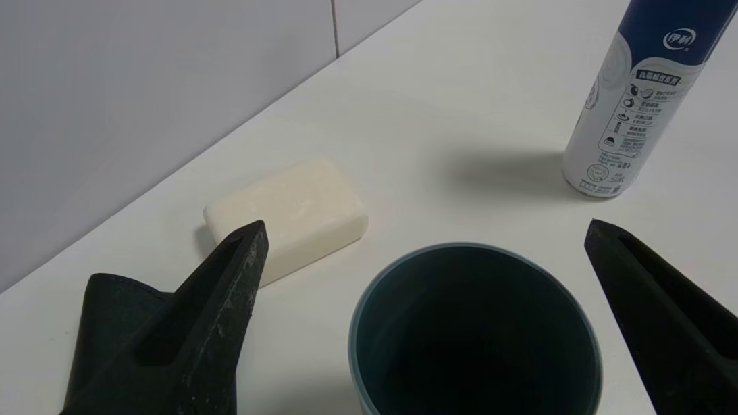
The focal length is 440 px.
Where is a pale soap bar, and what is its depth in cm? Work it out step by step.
Location: (306, 203)
Edges: (267, 178), (308, 263)
Apparent size = sqrt((308 - 267)^2 + (263 - 178)^2) = 94 px
Real size ≈ 6.2 cm
Depth = focal length * real size / apparent size = 440 * 6.2 / 94 = 29.0 cm
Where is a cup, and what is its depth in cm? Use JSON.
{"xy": [475, 352], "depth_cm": 17.1}
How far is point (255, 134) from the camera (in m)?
0.350
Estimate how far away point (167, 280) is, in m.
0.266
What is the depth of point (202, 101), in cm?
31.9
